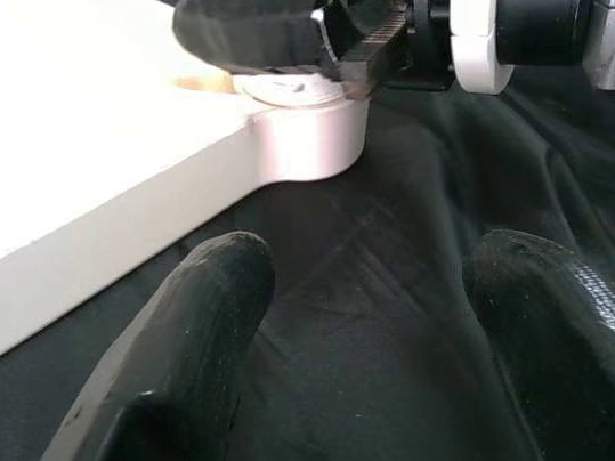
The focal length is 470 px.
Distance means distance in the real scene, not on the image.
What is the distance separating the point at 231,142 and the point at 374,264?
0.235 feet

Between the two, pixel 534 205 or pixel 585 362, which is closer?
pixel 585 362

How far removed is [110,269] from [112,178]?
0.03 meters

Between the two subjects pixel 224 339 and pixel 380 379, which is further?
pixel 380 379

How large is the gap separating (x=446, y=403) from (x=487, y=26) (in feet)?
0.35

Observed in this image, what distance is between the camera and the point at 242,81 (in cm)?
16.6

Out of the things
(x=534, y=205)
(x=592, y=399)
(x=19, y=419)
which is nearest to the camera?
(x=592, y=399)

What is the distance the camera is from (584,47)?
0.12 metres

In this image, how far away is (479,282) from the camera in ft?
0.31

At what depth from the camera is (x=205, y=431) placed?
2.54 inches

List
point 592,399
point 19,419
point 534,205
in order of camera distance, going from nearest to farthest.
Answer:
point 592,399
point 19,419
point 534,205

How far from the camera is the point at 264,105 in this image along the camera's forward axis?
0.573ft

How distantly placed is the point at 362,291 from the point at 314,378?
0.127 feet

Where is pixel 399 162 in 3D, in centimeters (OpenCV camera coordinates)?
(4.5, -3.3, 22.4)

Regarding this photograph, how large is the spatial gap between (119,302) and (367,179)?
0.388 feet

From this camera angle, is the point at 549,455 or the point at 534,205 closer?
the point at 549,455

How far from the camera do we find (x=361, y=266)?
18.1 cm

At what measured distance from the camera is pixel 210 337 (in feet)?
0.22

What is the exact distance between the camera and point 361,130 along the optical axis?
0.20m

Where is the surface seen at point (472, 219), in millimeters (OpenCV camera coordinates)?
(72, -5, 200)

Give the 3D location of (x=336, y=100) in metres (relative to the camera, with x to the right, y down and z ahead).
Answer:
(0.011, -0.048, 0.170)

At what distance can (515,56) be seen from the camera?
12.6 centimetres

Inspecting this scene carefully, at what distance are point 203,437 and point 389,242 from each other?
0.14m
